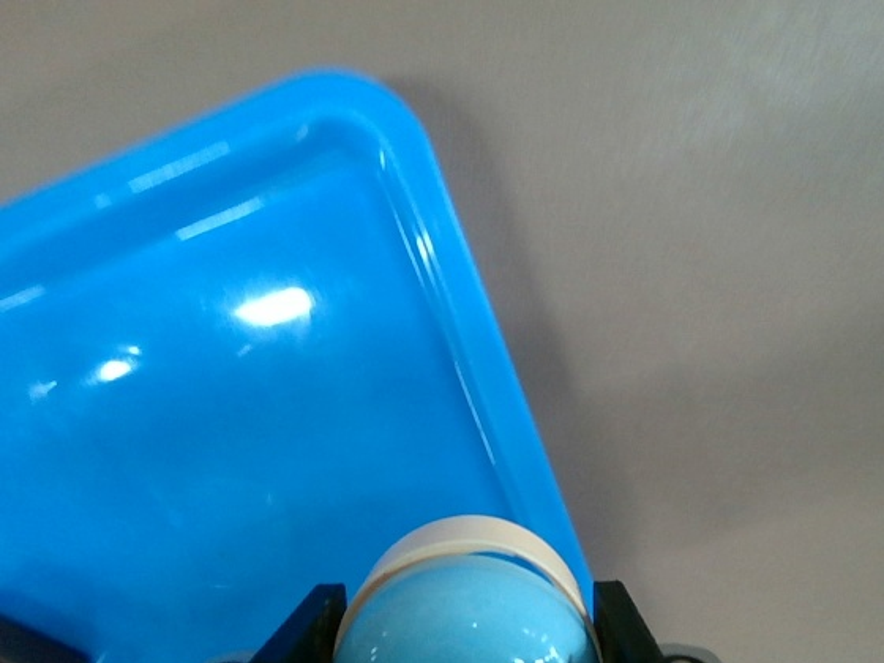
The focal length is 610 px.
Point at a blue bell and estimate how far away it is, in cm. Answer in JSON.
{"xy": [464, 632], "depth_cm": 11.7}
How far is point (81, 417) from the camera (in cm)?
25.6
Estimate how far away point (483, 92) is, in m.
0.220
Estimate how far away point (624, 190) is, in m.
0.224
